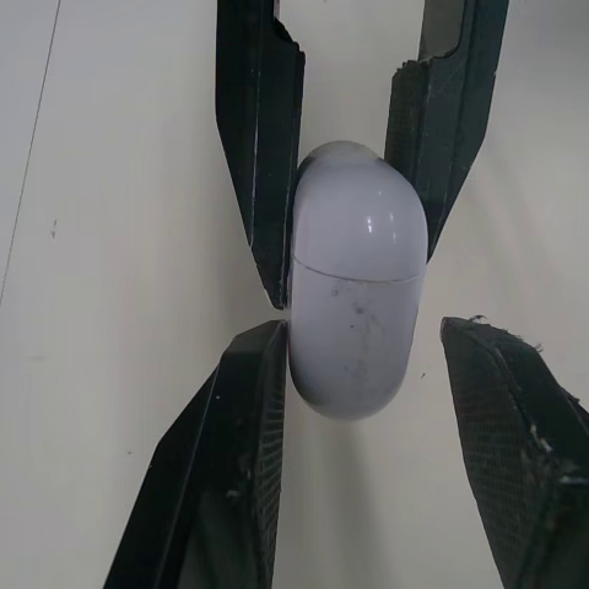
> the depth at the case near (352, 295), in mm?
75 millimeters
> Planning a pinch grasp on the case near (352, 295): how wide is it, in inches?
0.9 inches
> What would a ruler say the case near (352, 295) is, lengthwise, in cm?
4.9 centimeters
